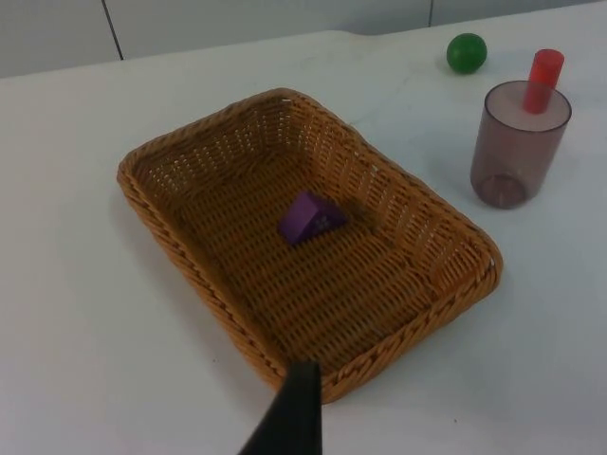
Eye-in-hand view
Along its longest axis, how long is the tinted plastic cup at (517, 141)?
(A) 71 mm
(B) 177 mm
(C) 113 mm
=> C
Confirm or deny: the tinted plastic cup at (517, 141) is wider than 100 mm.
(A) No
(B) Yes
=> A
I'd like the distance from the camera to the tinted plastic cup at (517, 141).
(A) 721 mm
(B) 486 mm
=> B
